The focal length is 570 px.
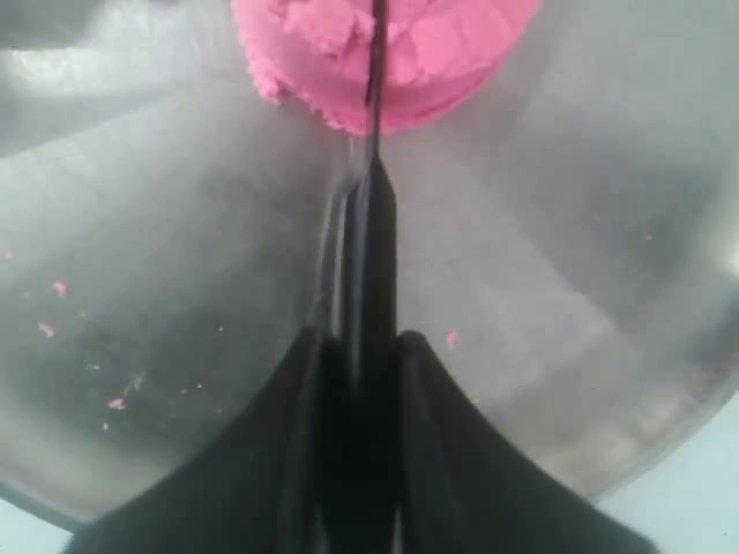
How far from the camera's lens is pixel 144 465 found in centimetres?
13.5

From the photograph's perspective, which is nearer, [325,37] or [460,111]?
[325,37]

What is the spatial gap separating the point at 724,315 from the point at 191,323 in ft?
0.45

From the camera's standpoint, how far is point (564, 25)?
143 millimetres

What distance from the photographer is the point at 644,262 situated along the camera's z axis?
14.8 cm

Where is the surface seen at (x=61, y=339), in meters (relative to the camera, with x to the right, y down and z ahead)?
(-0.070, 0.021, 0.132)

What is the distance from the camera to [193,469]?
69 mm

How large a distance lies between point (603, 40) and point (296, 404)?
0.389ft

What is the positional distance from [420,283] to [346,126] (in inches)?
1.67

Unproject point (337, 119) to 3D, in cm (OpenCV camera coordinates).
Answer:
(-0.7, -3.0, 13.2)

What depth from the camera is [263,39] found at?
11.4cm

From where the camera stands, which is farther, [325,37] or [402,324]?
[402,324]

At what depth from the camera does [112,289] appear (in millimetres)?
133

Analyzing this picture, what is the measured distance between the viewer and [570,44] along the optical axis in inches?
5.64

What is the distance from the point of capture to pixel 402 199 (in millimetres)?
140

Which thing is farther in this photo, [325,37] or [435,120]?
[435,120]

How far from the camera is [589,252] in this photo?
146 millimetres

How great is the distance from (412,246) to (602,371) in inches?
2.32

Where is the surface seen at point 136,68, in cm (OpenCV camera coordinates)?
(-5.3, -4.2, 13.2)

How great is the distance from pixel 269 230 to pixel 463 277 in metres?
0.05

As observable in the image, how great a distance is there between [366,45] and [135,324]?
0.271ft
